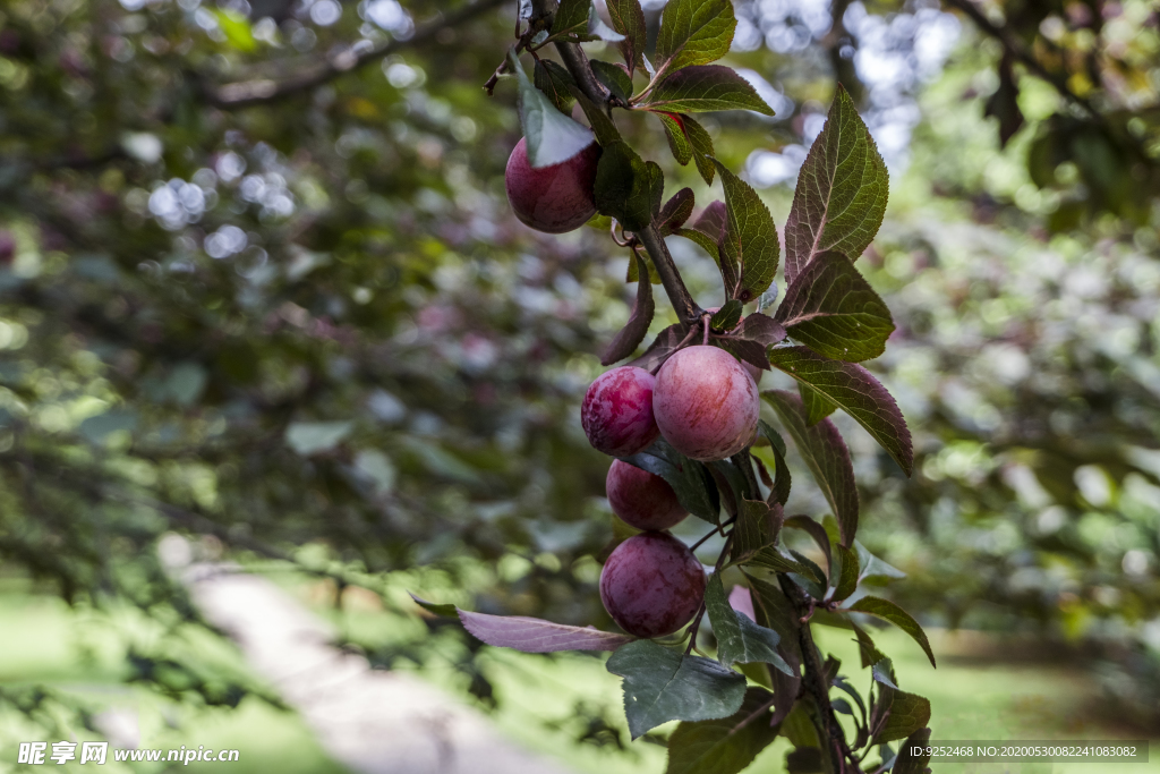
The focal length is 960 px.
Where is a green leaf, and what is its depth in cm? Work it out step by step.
Location: (836, 190)
Endpoints: (792, 281), (853, 102)
Span in pixels = √((853 − 792)² + (281 − 102)²) = 189 px
Real span ≈ 5.0 cm
Distance = focal length × real span ÷ span in pixels = 960 × 5.0 ÷ 189 = 25.4 cm
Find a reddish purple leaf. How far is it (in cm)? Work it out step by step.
Location: (536, 634)
Endpoints: (465, 624), (631, 640)
Span in pixels = √((631 − 465)² + (640 − 624)²) = 167 px
Real span ≈ 4.8 cm
Distance = focal length × real span ÷ span in pixels = 960 × 4.8 ÷ 167 = 27.6 cm
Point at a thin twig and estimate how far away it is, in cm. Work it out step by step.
Location: (702, 607)
Endpoints: (685, 655), (731, 530)
Span in pixels = √((731 − 685)² + (655 − 530)²) = 133 px
Real span ≈ 3.8 cm
Distance = focal length × real span ÷ span in pixels = 960 × 3.8 ÷ 133 = 27.4 cm
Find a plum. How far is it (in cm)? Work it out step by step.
Location: (706, 402)
Endpoints: (682, 349), (727, 456)
Span in pixels = √((727 − 682)² + (456 − 349)²) = 116 px
Real span ≈ 2.9 cm
Distance = focal length × real span ÷ span in pixels = 960 × 2.9 ÷ 116 = 24.0 cm
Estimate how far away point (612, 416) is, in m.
0.257
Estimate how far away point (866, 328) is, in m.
0.244
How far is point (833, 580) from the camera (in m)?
0.286
